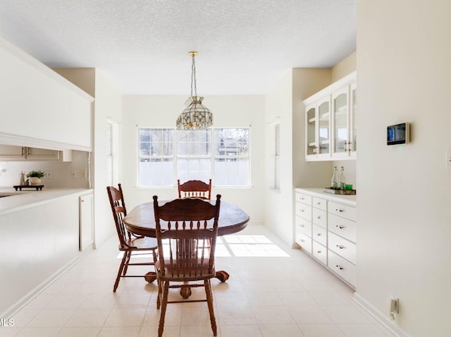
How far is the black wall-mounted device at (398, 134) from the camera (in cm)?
197.9
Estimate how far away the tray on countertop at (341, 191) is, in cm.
332.8
